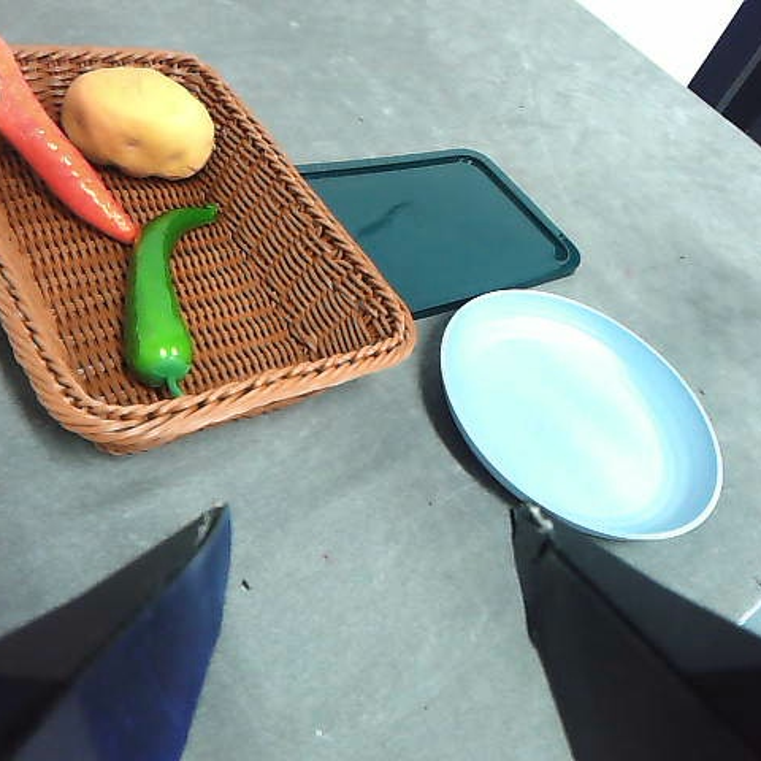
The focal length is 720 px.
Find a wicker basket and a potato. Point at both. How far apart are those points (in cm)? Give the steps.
Wicker basket: at (48, 340), depth ≈ 30.6 cm
Potato: at (138, 121), depth ≈ 43.0 cm
Offset across the image ≈ 13.7 cm
Depth offset = 43.0 - 30.6 = 12.4 cm
Distance = √(offset across the image² + depth offset²) = √(13.7² + 12.4²) = 18.5 cm
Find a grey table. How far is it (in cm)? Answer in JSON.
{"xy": [363, 603], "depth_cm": 34.7}
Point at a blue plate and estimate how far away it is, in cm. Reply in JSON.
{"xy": [680, 460], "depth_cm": 49.0}
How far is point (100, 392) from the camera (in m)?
0.359
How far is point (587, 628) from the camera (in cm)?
9.8
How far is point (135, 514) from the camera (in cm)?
33.6
